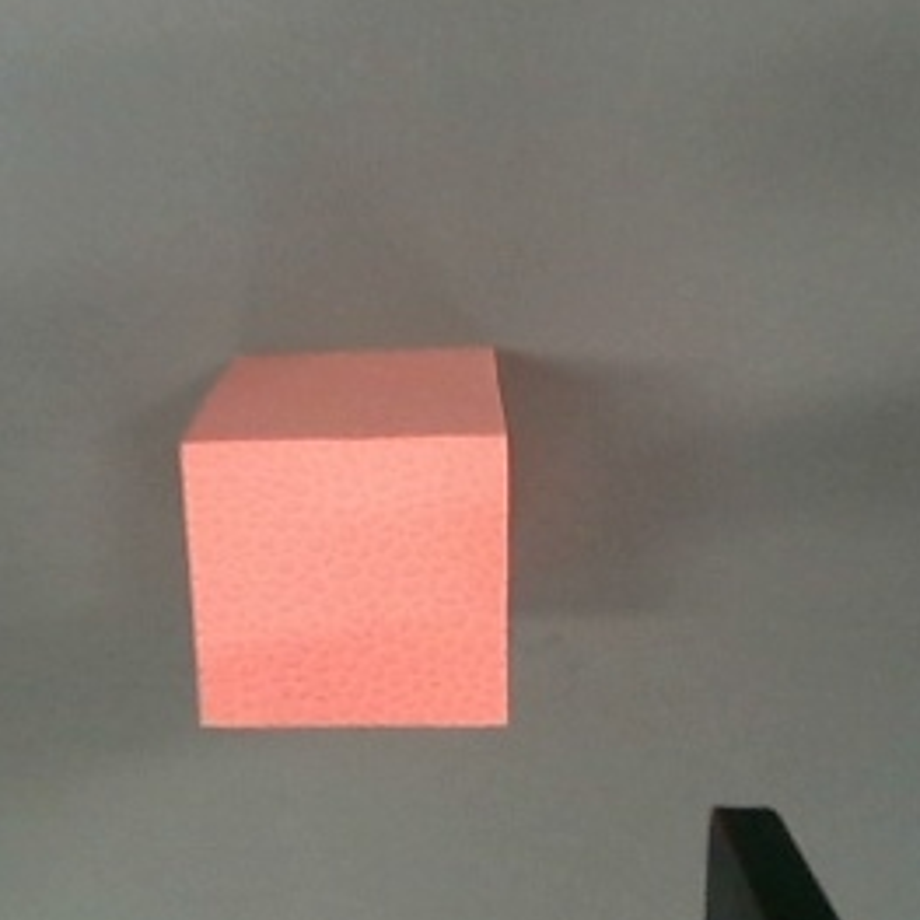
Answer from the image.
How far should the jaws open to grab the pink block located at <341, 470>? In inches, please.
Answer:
The pink block located at <341, 470> is approximately 2 inches in width.
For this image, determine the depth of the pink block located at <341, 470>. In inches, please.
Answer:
Measured from the camera, the pink block located at <341, 470> is 10 inches away.
